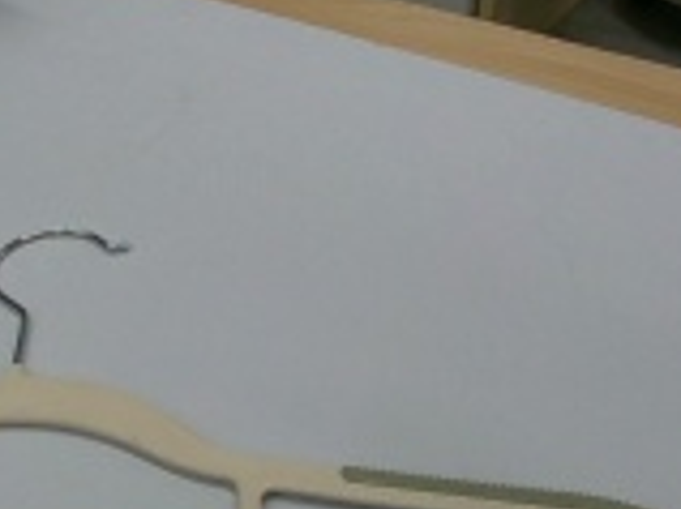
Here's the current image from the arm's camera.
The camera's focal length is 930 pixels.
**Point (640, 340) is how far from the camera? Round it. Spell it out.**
thirty-one centimetres

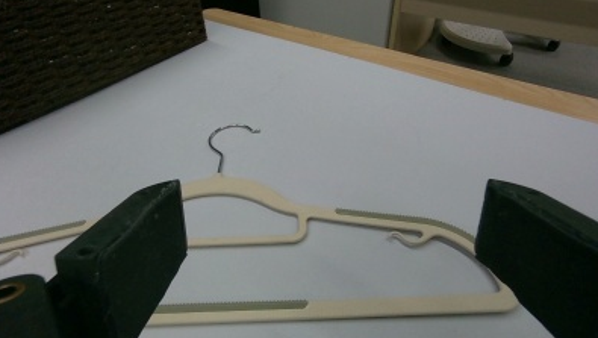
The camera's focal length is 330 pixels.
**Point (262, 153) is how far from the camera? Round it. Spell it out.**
thirty-two centimetres

